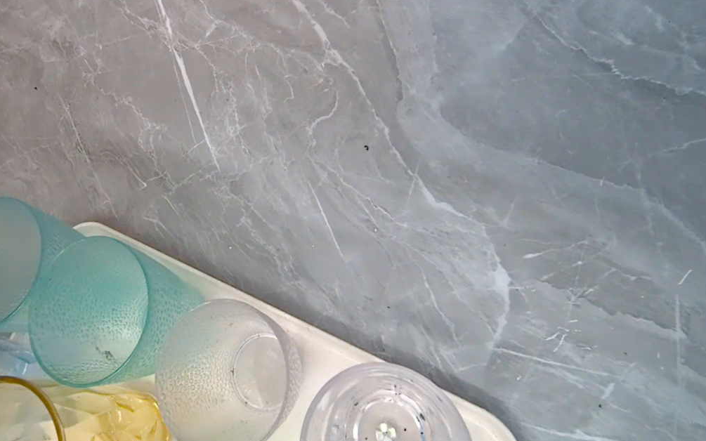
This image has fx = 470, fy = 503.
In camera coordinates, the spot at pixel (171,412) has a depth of 9.6 inches.
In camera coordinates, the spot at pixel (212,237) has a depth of 14.8 inches.
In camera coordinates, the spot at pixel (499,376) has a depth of 13.3 inches.
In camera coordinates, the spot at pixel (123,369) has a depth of 9.5 inches.
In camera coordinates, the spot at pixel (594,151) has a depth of 14.6 inches.
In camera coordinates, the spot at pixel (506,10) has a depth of 16.0 inches.
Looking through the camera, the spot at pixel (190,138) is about 15.8 inches away.
